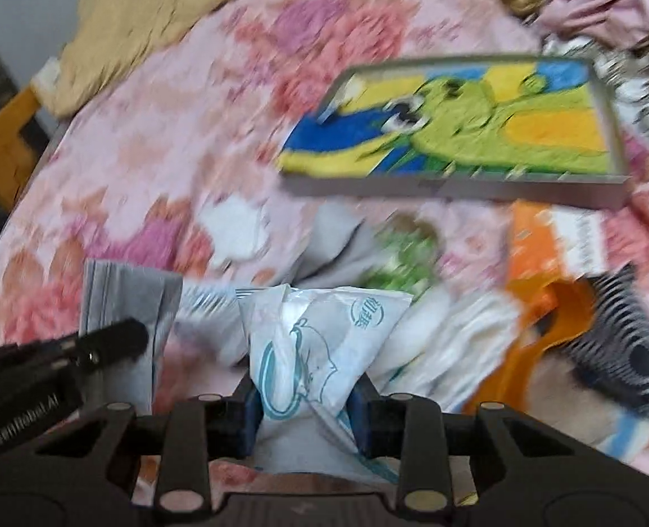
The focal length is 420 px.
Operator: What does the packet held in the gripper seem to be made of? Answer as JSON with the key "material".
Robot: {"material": "plastic film"}
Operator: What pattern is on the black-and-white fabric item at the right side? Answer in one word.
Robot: Striped
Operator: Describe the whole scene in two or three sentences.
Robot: A black gripper is holding a white packet with teal printing above a pink floral cloth. Small items are scattered around it, including a grey pleated item, crumpled white material, something with orange loops and a black-and-white striped piece of fabric. Behind them is a shallow tray with a bright green, blue and yellow picture in it.
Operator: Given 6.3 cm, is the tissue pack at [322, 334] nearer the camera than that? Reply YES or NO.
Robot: NO
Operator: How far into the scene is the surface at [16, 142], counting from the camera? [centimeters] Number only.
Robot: 60.1
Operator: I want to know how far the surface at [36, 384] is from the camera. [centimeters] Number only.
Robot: 12.8
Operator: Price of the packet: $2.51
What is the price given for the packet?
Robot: The packet's price is $2.51.
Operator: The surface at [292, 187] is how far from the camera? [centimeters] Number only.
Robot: 45.6
